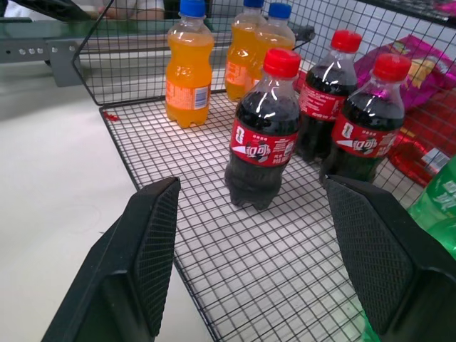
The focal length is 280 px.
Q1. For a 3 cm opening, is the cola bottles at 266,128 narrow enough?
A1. no

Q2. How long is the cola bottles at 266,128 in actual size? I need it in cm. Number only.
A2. 15.1

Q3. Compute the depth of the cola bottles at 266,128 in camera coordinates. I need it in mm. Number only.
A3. 245

